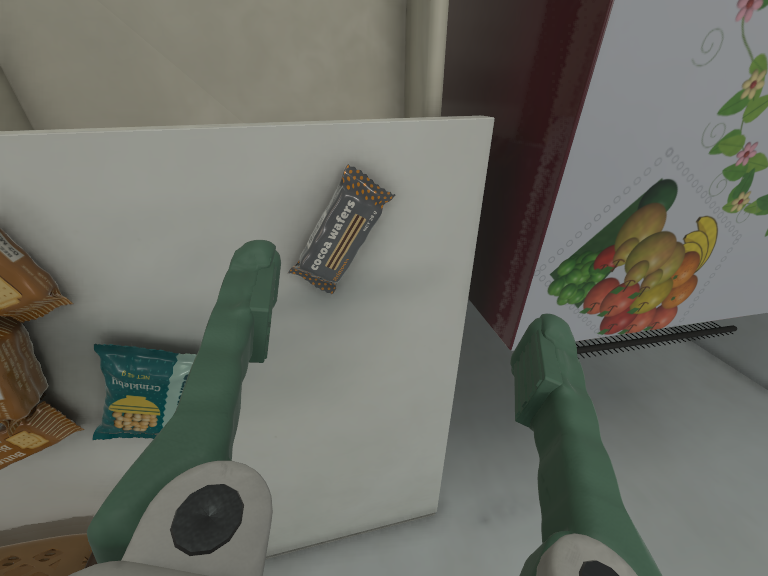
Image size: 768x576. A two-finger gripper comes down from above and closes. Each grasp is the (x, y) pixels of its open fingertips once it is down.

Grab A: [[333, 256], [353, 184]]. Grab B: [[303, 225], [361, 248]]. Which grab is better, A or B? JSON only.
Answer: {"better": "B", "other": "too_narrow"}

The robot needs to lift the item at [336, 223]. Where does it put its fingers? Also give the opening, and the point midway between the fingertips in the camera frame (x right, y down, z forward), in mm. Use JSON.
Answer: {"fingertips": [[305, 215], [366, 247]], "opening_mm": 63, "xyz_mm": [-42, -51, 297]}

